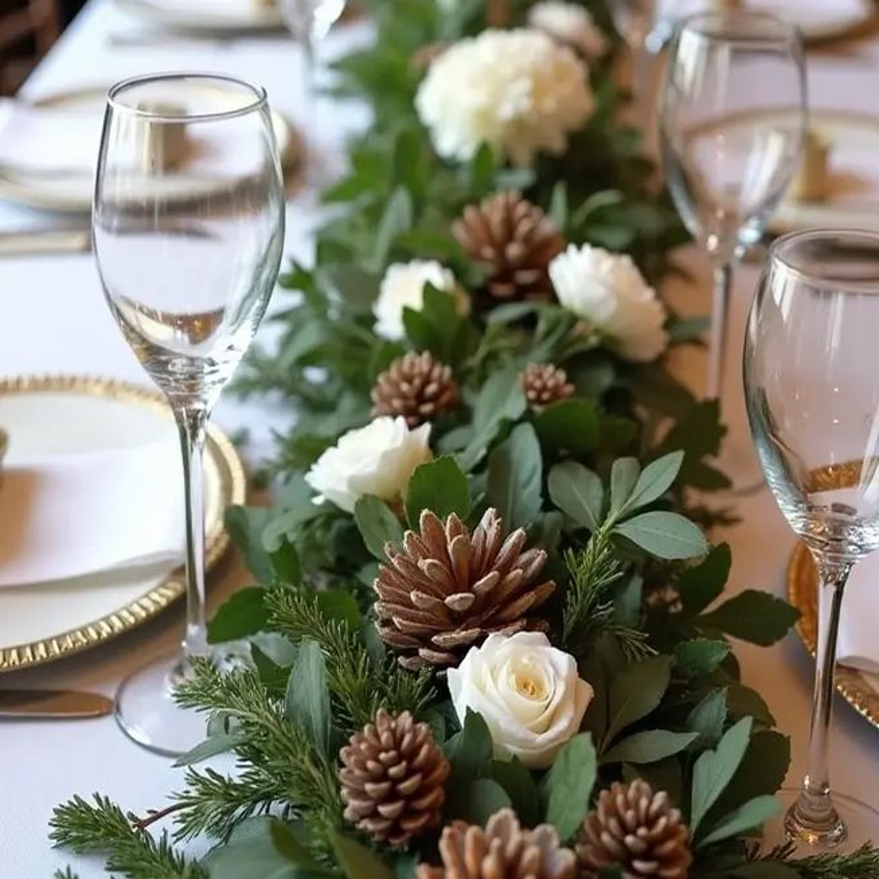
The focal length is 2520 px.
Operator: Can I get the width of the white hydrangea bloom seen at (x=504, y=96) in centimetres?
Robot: ~9.1 centimetres
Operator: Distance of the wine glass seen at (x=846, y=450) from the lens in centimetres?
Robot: ~83.0 centimetres
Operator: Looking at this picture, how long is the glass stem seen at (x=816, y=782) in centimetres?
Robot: ~9.7 centimetres
